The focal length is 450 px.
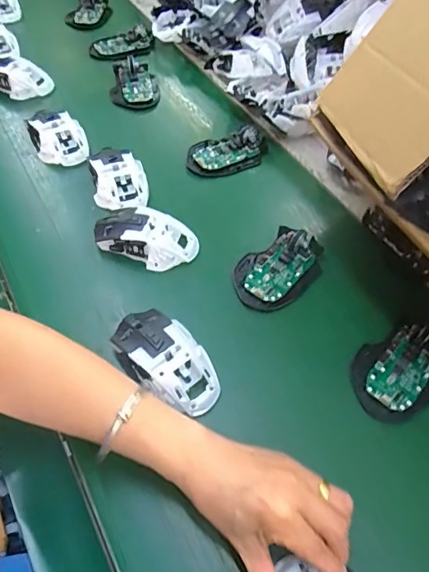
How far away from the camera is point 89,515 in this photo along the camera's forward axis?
358mm

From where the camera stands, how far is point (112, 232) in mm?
491

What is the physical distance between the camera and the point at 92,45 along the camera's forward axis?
2.474 ft

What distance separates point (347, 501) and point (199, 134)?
1.683 feet

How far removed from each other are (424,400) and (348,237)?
0.715 feet

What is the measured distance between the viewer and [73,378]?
348mm

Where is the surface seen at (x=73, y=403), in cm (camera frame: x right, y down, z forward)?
(-11.0, 9.1, 34.7)

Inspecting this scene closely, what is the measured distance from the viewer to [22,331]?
1.111ft

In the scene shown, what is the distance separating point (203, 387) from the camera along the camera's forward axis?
40.8 cm

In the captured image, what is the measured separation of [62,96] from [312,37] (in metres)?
0.386

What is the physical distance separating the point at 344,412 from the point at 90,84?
0.616m

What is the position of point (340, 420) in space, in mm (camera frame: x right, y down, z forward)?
(169, 181, 601)

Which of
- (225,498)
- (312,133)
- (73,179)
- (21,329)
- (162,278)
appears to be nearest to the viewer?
(225,498)

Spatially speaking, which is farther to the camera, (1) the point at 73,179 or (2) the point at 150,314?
(1) the point at 73,179

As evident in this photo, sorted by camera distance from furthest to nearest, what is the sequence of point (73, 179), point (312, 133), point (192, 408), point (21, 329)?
point (312, 133) > point (73, 179) > point (192, 408) > point (21, 329)

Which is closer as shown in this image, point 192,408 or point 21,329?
point 21,329

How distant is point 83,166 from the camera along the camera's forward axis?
58.7 cm

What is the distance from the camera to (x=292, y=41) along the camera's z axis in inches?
27.09

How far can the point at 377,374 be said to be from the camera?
1.383ft

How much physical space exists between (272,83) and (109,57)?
0.915ft

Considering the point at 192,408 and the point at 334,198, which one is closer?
the point at 192,408

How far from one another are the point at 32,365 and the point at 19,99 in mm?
502

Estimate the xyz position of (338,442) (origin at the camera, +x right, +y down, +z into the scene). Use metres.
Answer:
(0.169, 0.213, 0.609)
